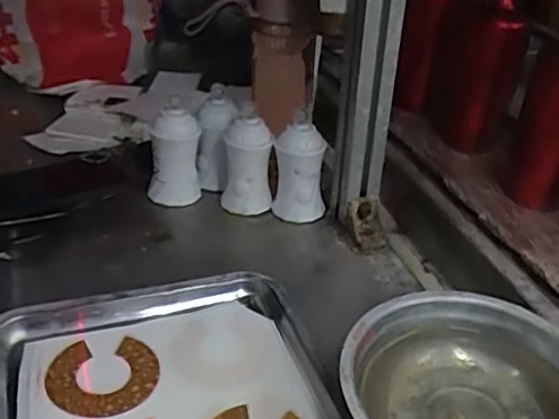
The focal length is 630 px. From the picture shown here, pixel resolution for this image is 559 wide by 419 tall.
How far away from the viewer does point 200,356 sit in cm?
51.9

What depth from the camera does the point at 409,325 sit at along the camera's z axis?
52.3cm

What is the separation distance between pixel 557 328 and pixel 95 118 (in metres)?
0.66

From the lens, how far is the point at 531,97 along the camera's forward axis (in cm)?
72.1

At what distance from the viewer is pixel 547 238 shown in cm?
66.4

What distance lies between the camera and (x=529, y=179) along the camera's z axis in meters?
0.73

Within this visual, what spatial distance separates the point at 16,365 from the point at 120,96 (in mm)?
496

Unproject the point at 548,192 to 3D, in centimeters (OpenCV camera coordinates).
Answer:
(30.6, -1.9, 70.9)

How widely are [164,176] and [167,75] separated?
33.6 centimetres

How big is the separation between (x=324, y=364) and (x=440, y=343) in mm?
103

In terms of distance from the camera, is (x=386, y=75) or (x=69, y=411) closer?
(x=69, y=411)

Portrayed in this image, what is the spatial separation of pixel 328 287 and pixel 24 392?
0.29 metres

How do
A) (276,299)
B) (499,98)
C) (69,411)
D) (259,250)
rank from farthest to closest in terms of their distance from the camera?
1. (499,98)
2. (259,250)
3. (276,299)
4. (69,411)

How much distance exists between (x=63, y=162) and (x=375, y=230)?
389 millimetres

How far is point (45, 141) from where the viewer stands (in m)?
0.85

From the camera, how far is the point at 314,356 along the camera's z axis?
21.77 inches

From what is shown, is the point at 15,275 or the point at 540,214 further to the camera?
the point at 540,214

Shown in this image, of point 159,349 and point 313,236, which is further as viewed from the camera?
point 313,236

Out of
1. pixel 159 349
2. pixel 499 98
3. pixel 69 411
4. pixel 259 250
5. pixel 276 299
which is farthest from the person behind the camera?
pixel 499 98

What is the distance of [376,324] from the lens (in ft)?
1.67

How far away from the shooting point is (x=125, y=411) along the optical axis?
47.5 centimetres

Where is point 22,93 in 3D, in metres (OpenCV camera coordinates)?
(-0.385, -0.173, 0.989)

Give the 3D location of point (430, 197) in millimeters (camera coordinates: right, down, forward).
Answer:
(177, -14, 736)
